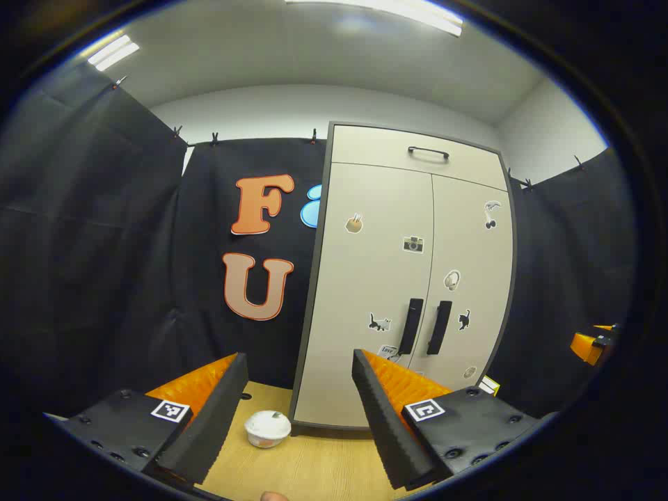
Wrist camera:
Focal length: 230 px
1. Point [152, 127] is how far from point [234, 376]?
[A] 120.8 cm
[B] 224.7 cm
A
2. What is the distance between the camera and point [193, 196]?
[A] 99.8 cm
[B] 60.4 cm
A
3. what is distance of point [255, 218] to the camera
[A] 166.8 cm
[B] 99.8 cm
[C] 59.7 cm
B
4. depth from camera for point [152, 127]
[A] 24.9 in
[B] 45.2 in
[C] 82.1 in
A
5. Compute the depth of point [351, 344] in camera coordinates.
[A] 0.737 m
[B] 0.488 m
B
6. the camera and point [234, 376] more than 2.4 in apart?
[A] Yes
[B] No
A
